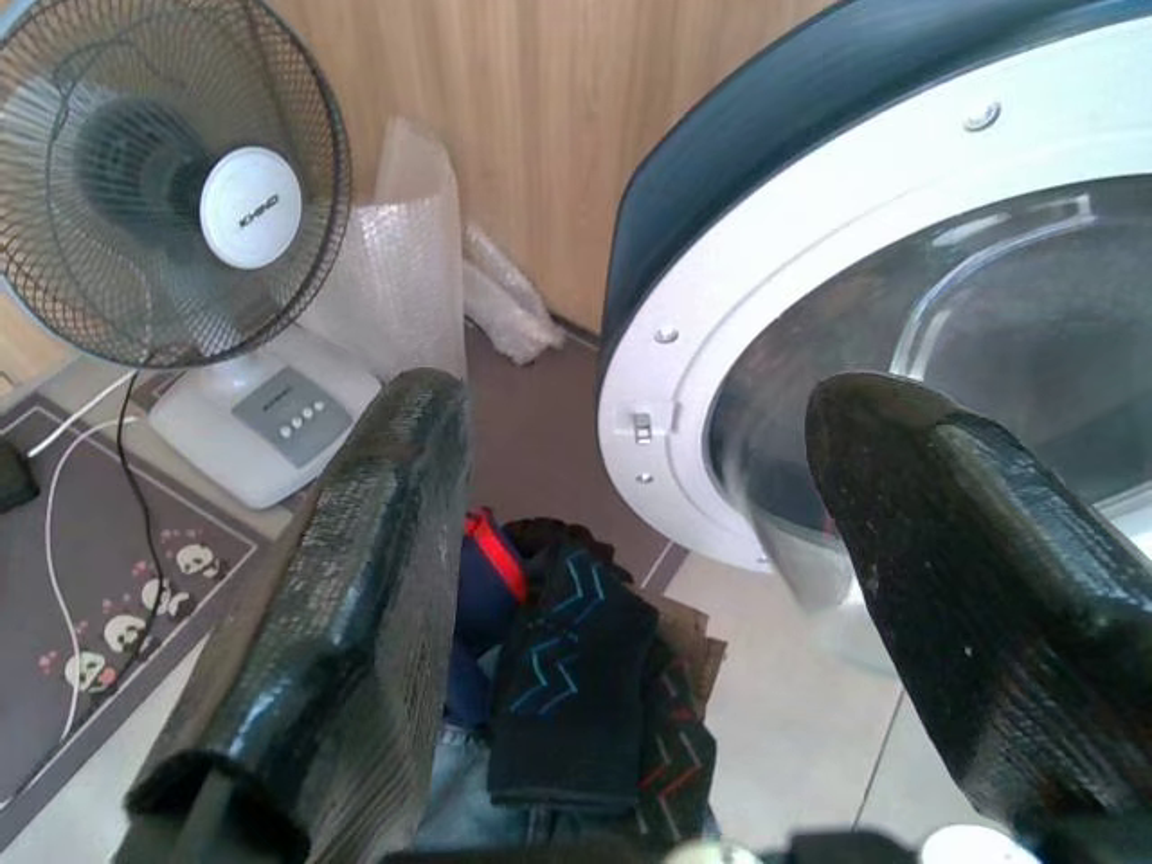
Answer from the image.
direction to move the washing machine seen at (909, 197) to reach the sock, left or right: left
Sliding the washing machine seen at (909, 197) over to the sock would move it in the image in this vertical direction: down.
